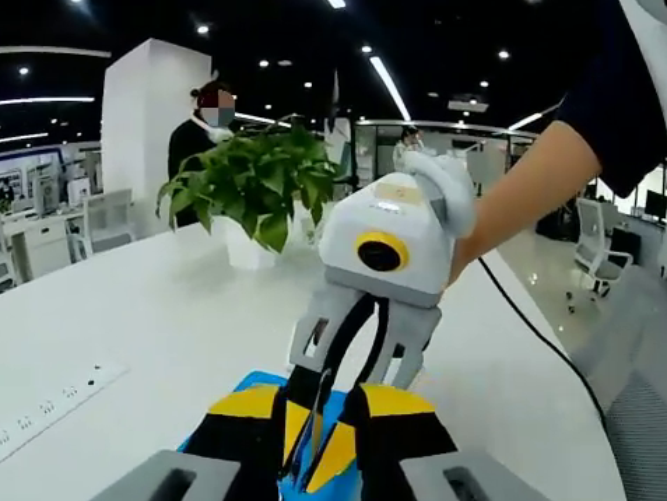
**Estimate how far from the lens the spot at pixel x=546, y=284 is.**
249 cm, roughly.

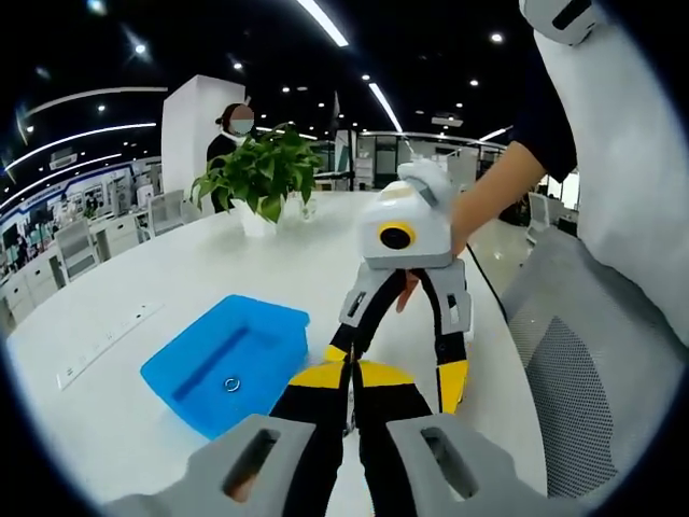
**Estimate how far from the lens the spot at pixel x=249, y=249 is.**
57 cm, roughly.

